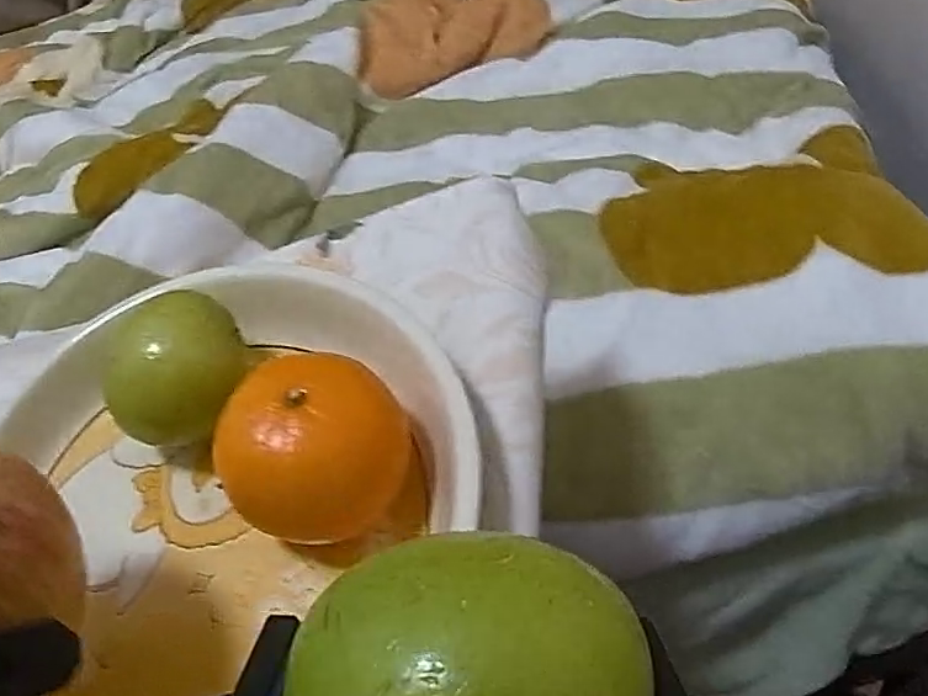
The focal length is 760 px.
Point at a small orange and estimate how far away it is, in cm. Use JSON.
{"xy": [312, 437], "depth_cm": 20.1}
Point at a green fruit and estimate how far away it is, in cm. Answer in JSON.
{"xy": [468, 683], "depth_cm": 8.3}
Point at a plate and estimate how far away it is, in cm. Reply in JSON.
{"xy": [189, 583], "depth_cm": 23.6}
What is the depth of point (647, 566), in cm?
42.1
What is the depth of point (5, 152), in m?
0.794
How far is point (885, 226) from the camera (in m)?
0.366
